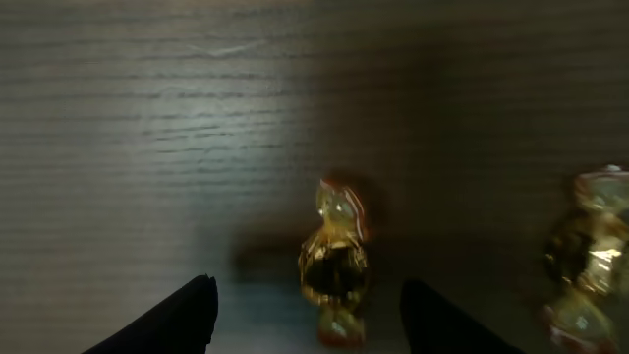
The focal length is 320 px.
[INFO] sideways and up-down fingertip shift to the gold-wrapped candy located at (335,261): 7 millimeters right and 6 millimeters up
